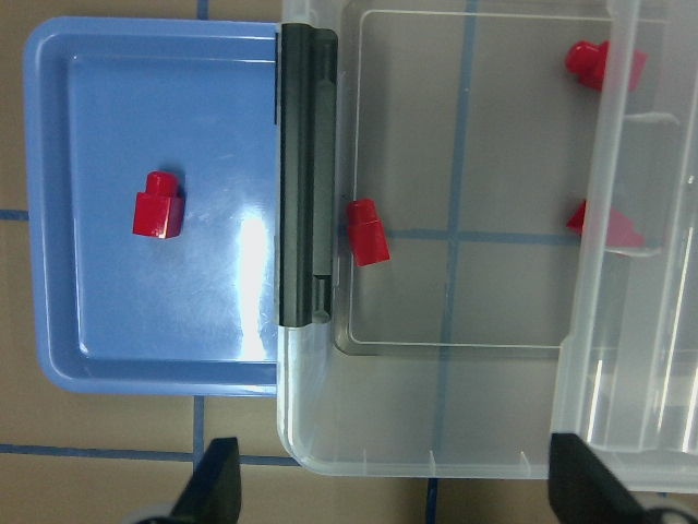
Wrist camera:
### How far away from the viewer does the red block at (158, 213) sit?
Approximately 0.439 meters.

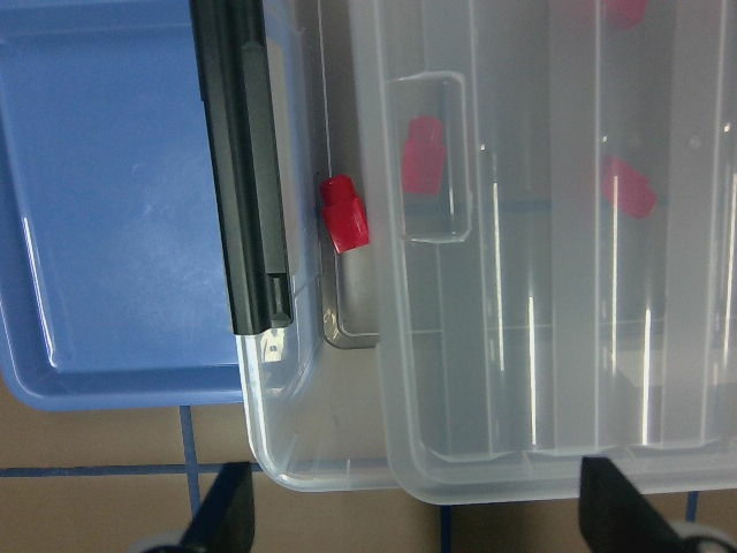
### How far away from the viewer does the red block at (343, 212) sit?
Approximately 0.406 meters.

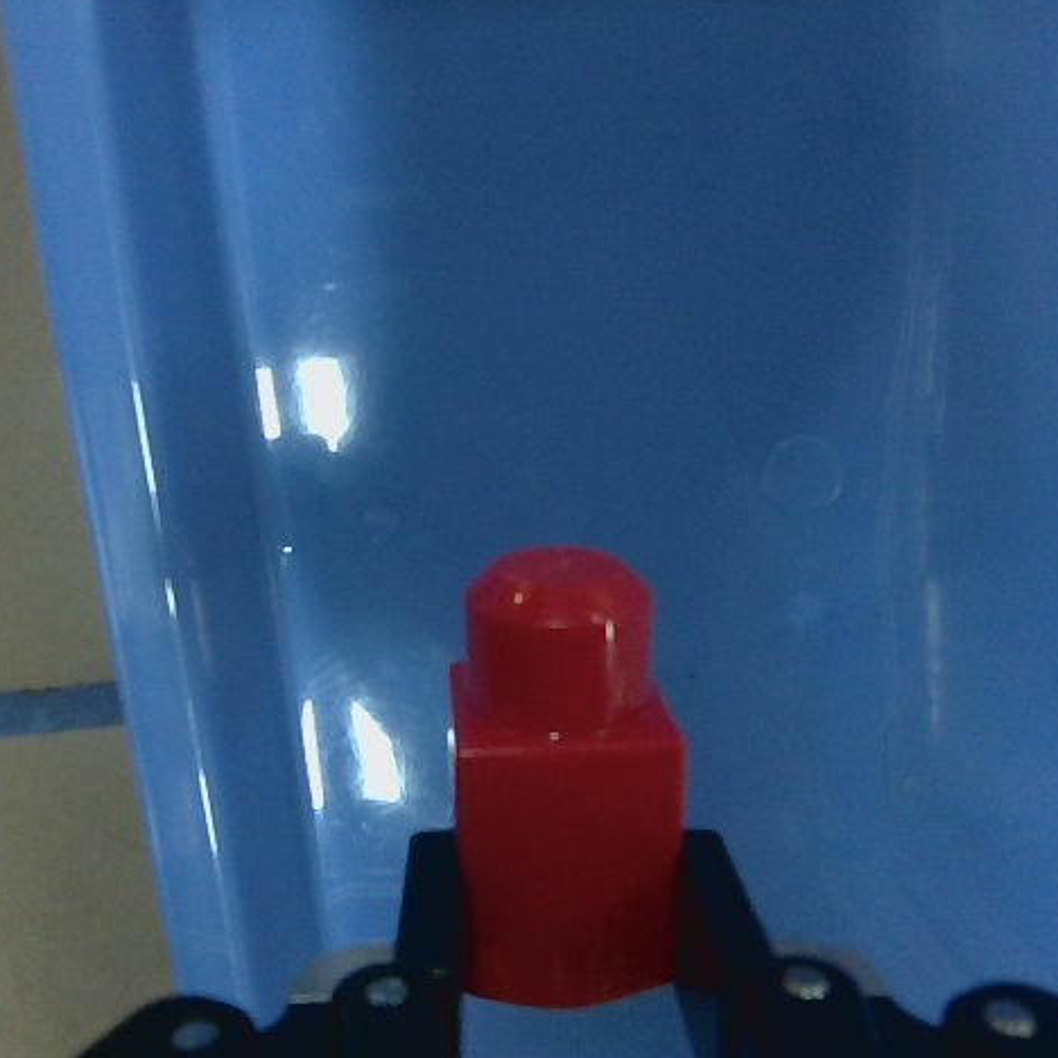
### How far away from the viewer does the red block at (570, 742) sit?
Approximately 0.139 meters.

